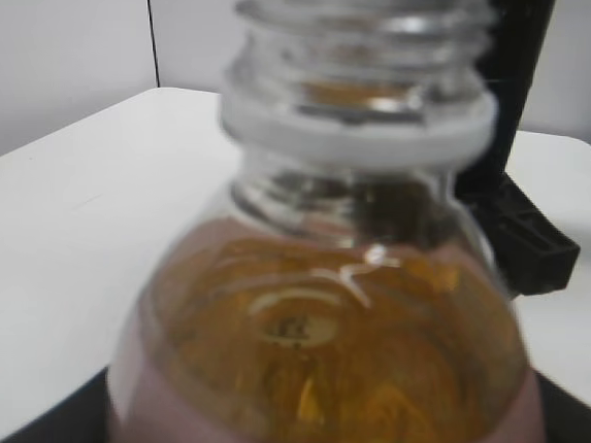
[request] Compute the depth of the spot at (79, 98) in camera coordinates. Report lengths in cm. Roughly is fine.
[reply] 64 cm.
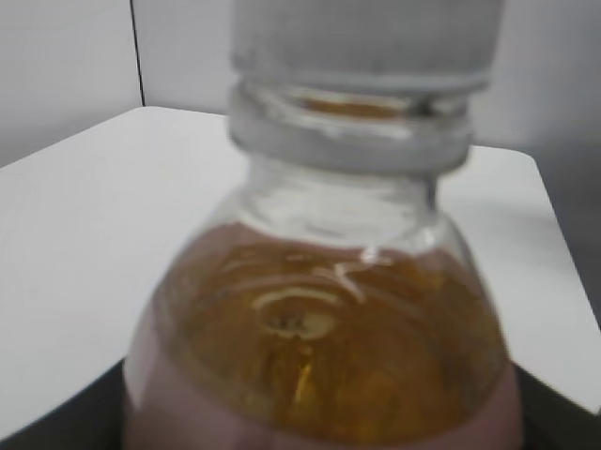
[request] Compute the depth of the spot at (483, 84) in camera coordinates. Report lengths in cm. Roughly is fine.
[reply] 60 cm.
